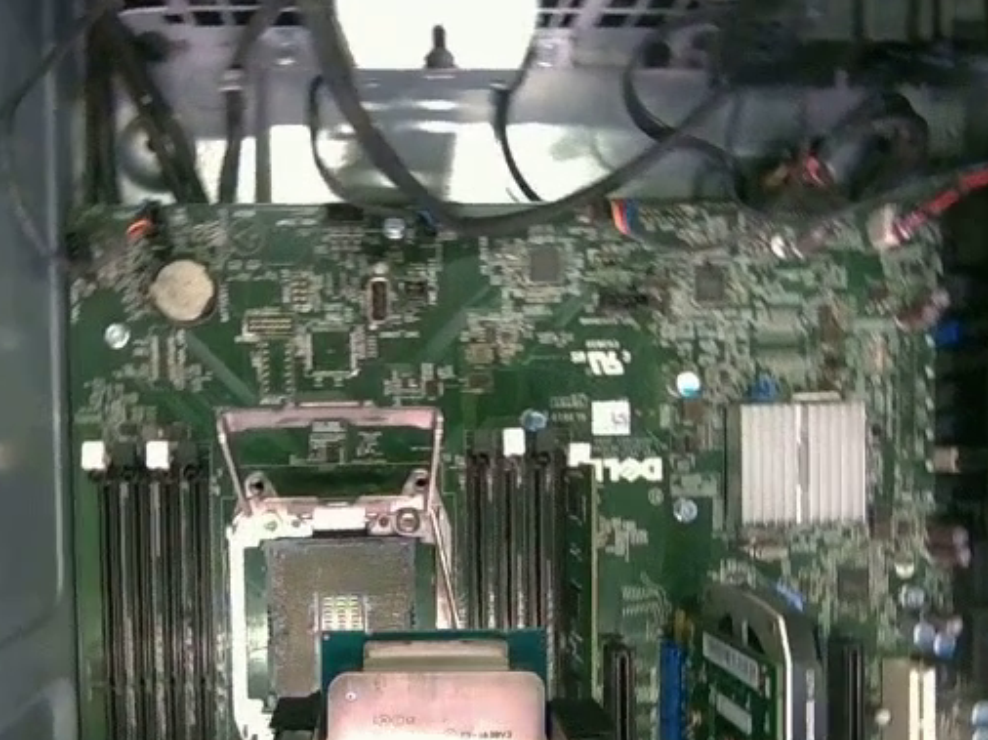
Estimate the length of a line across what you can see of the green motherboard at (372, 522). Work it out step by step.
Actual size ≈ 30.1 cm
Opposite edges: (75, 522), (924, 522)
Size in pixels = 924 - 75 = 849 px
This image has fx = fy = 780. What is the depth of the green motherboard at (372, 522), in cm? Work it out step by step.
Depth = focal length × actual size / size in pixels = 780 × 30.1 / 849 = 27.7 cm
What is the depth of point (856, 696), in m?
0.268
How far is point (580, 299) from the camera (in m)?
0.270
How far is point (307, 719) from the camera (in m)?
0.136
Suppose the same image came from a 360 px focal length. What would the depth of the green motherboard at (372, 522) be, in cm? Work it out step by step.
Depth = focal length × actual size / size in pixels = 360 × 30.1 / 849 = 12.8 cm
